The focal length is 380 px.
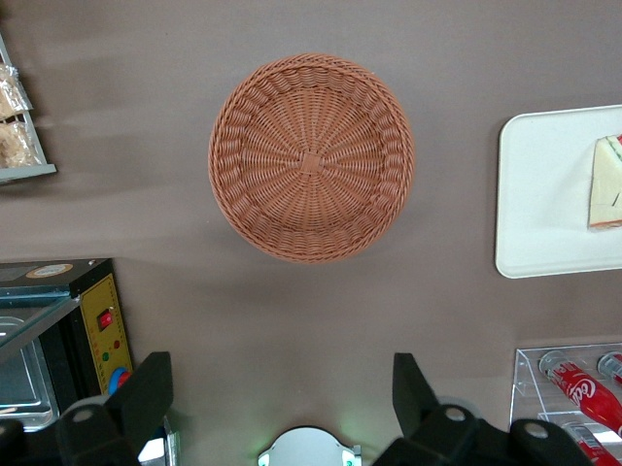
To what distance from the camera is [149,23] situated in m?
0.536

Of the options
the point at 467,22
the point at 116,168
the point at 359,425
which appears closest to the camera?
the point at 467,22

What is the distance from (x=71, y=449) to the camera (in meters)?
0.089

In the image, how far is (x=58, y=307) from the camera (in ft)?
1.629

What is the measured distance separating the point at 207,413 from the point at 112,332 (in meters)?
0.243

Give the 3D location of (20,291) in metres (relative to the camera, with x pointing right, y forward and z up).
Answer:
(-0.404, 0.517, -0.074)

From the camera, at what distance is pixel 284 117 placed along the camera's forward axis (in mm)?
560

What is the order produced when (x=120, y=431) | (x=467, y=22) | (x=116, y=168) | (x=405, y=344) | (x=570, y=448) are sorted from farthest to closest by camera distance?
(x=405, y=344), (x=116, y=168), (x=467, y=22), (x=120, y=431), (x=570, y=448)

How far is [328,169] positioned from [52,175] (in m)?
0.437

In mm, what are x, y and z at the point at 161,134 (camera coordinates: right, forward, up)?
(-233, 577, 160)

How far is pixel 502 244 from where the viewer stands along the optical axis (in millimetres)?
623

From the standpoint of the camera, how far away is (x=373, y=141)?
1.859 ft

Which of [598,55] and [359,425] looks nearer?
[598,55]

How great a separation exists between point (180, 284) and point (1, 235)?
301 millimetres

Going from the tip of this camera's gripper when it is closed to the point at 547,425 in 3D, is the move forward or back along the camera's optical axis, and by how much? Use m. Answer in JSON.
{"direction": "back", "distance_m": 0.068}

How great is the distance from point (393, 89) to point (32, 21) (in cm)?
52.6

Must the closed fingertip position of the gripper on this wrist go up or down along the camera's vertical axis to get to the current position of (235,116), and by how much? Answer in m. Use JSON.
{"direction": "up", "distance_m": 0.224}

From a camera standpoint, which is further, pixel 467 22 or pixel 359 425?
pixel 359 425

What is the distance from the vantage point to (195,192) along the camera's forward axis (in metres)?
0.601

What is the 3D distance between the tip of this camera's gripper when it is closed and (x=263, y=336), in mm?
527

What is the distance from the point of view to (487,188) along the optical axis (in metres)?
0.600

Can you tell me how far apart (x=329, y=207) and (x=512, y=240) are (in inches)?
12.17

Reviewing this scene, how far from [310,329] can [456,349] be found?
10.49 inches

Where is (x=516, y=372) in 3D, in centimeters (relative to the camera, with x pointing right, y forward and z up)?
(37.3, 68.8, -24.7)

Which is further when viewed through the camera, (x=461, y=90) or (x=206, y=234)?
(x=206, y=234)

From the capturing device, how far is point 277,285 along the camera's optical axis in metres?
0.644

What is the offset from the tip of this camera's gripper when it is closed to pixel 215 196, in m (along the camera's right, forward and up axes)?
(-0.131, 0.384, 0.113)
